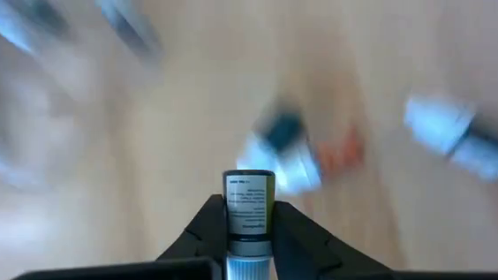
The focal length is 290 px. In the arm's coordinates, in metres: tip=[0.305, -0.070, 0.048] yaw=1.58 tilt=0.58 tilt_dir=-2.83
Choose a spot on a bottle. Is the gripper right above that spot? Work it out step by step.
Bottle: pixel (249, 212)
Spot straight below the gripper: (268, 214)
Error right in the picture ≈ 0.000 m
Error up in the picture ≈ -0.001 m
Picture right, in the arm's axes = (cos(yaw), sin(yaw)) = (cos(1.58), sin(1.58)) = (-0.009, 1.000)
Picture up, in the arm's axes = (-sin(yaw), cos(yaw)) = (-1.000, -0.009)
Move = error right · picture right + error up · picture up = 0.000 · (-0.009, 1.000) + (-0.001) · (-1.000, -0.009) = (0.001, 0.000) m
Target = tip + move = (0.305, -0.070) + (0.001, 0.000) = (0.306, -0.070) m
Distance to move = √(0.001² + 0.000²) = 0.001 m
Lined up (within 0.02 m)? 0.001 < 0.02, so yes
